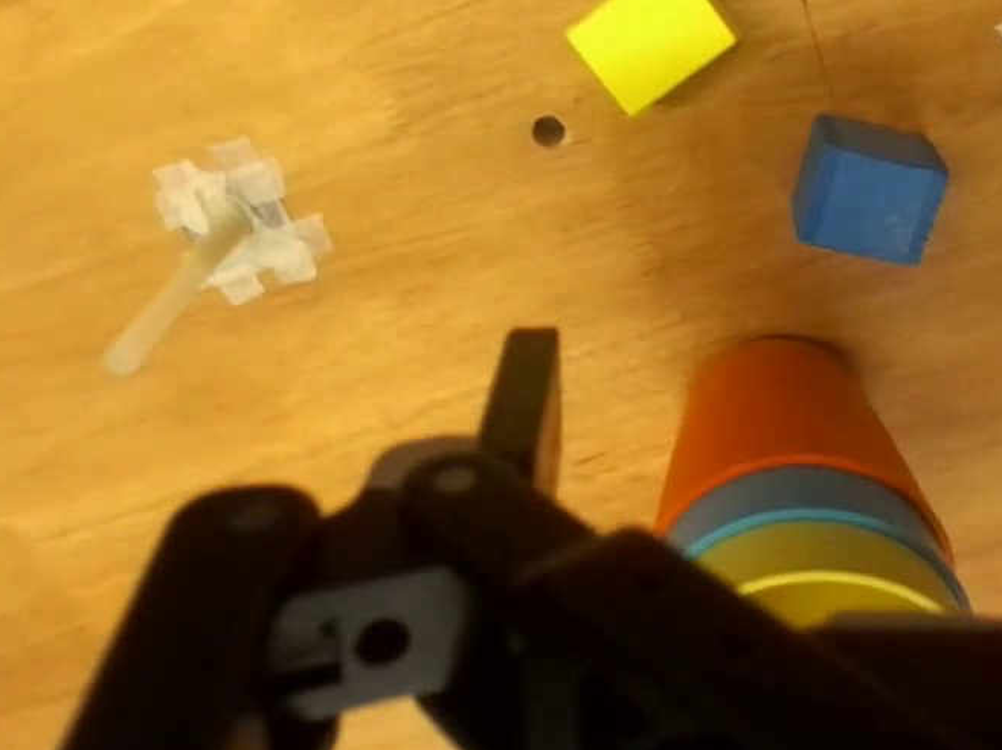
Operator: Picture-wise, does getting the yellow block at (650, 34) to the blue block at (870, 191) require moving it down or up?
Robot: down
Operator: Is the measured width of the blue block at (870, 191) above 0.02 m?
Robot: yes
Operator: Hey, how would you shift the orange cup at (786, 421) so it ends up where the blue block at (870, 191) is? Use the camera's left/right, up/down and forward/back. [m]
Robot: right: 0.024, then up: 0.059, then forward: 0.014
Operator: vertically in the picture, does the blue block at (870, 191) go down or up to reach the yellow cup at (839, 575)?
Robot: down
